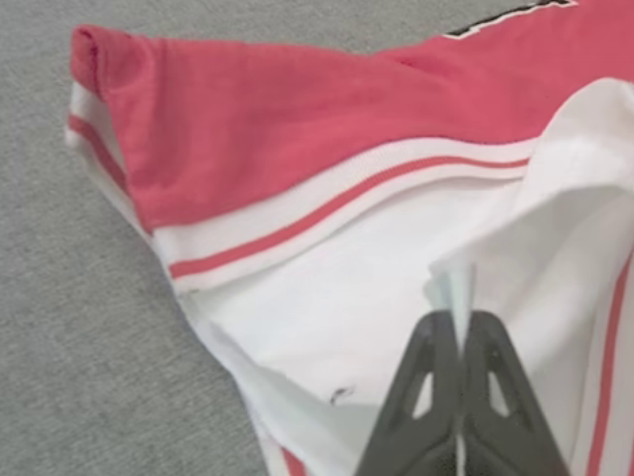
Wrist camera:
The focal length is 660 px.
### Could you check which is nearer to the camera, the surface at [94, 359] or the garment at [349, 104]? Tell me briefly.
The surface at [94, 359], it seems.

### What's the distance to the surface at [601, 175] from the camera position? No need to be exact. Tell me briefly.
Looks like 6 inches.

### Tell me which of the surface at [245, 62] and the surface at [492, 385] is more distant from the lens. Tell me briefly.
the surface at [245, 62]

